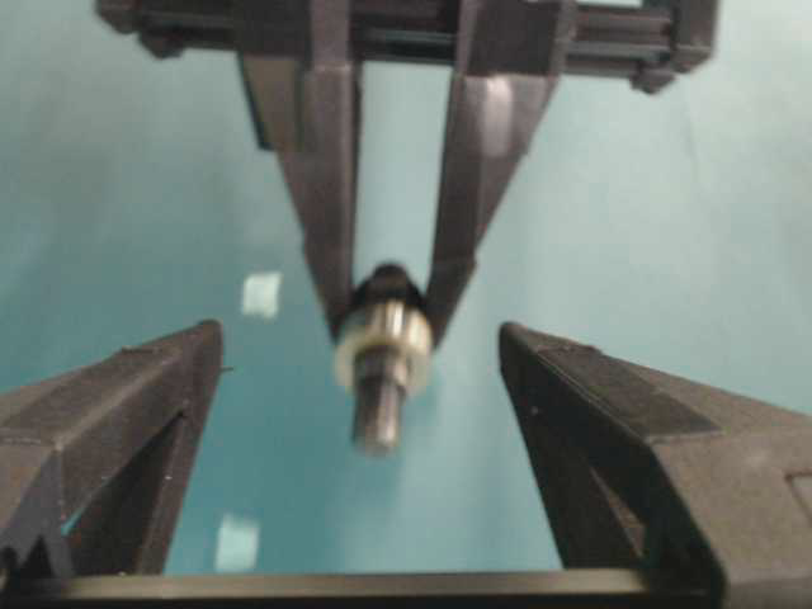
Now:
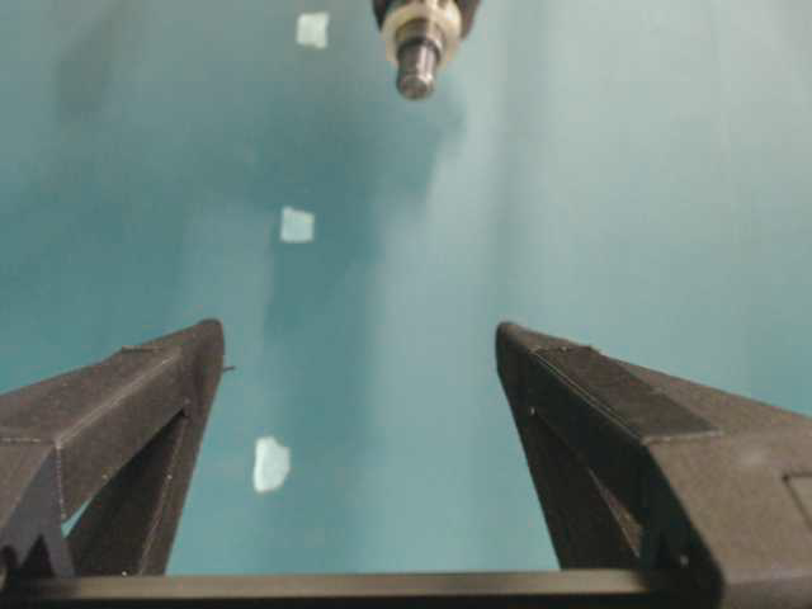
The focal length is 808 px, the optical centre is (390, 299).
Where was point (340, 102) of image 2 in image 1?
[292, 383]
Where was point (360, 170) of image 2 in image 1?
[316, 470]
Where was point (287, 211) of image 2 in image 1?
[225, 530]
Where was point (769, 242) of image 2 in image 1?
hidden
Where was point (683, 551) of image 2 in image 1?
on the gripper
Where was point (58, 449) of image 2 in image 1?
on the gripper
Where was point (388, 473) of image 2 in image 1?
out of view
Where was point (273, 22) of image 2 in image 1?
[215, 286]
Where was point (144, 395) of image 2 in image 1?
on the gripper
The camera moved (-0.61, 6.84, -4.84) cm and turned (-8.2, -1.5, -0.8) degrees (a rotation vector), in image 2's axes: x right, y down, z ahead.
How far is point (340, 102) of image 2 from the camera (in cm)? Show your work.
In image 1: (292, 383)
Lens distortion: small
Corrected for the turn = (292, 383) rotated by (8.2, 1.5, 0.8) degrees = (313, 266)
Shift in y = 266 - 102 = 164 px
Pixels from centre = 266 - 299 = -33 px
Depth = (focal length * move down - pixels from centre * move ahead) / shift = (808 * 6.84 - (-33) * (-4.84)) / 164 = (5526.72 - 159.72) / 164 = 5367 / 164 = 32.7 cm
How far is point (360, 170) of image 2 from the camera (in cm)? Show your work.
In image 1: (316, 470)
Lens distortion: small
Corrected for the turn = (316, 470) rotated by (8.2, 1.5, 0.8) degrees = (337, 351)
Shift in y = 351 - 170 = 181 px
Pixels from centre = 351 - 299 = 52 px
Depth = (focal length * move down - pixels from centre * move ahead) / shift = (808 * 6.84 - 52 * (-4.84)) / 181 = (5526.72 - (-251.68)) / 181 = 5778.4 / 181 = 31.9 cm
